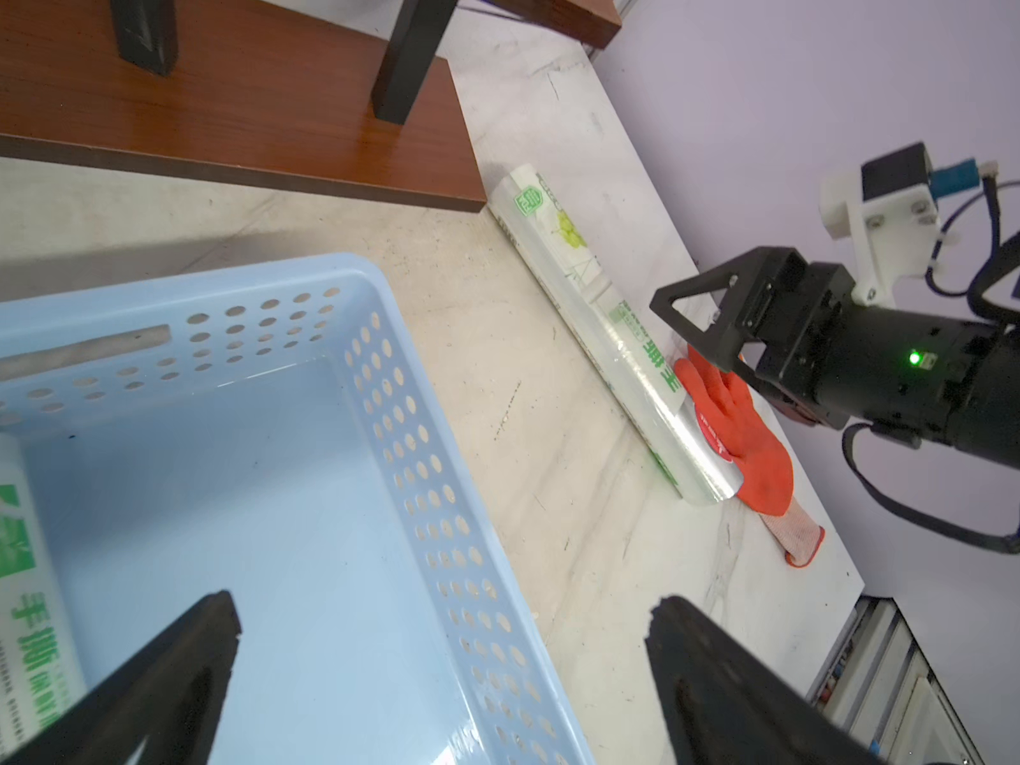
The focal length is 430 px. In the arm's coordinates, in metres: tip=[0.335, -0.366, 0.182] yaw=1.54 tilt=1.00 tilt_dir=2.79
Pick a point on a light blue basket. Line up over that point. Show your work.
Light blue basket: at (244, 455)
Going straight down, the gripper lands at: (314, 612)
Gap right in the image ≈ -0.047 m
Gap up in the image ≈ 0.072 m
Image right, in the arm's axes = (cos(yaw), sin(yaw)) = (cos(1.54), sin(1.54)) = (0.031, 1.000)
Image up, in the arm's axes = (-sin(yaw), cos(yaw)) = (-1.000, 0.031)
Move = gap right · image right + gap up · image up = -0.047 · (0.031, 1.000) + 0.072 · (-1.000, 0.031) = (-0.073, -0.045) m
New position = tip + move = (0.335, -0.366) + (-0.073, -0.045) = (0.262, -0.411) m
Length of the move = √((-0.073)² + (-0.045)²) = 0.086 m
Lined up already (within 0.02 m)? 0.086 ≥ 0.02, so no
